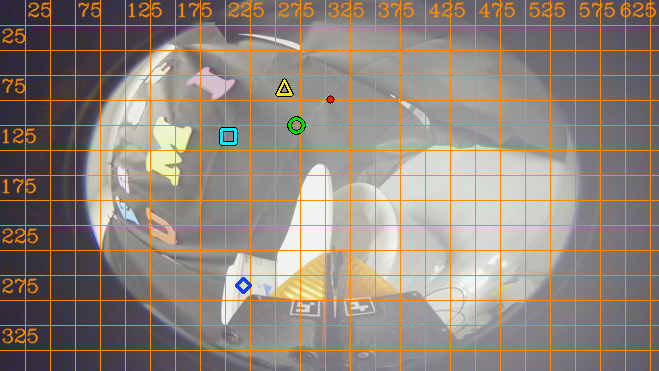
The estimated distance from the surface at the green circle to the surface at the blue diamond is 91.4 cm.
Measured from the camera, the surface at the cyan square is 72.6 cm away.
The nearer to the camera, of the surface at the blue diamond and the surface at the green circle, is the surface at the blue diamond.
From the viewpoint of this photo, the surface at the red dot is 77.9 cm away.
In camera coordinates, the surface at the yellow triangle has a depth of 71.2 cm.
